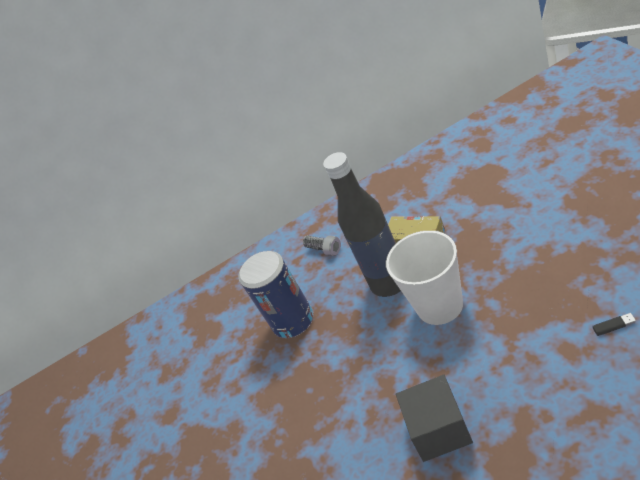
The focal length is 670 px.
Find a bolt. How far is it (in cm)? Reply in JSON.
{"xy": [323, 244], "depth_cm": 103.9}
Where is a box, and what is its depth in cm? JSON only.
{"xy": [433, 418], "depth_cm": 73.4}
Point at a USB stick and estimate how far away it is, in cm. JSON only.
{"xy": [613, 324], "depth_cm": 78.5}
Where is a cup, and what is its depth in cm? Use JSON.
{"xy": [424, 265], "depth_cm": 90.3}
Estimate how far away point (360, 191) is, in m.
0.853
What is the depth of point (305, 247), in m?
1.075
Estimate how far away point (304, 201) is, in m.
1.392
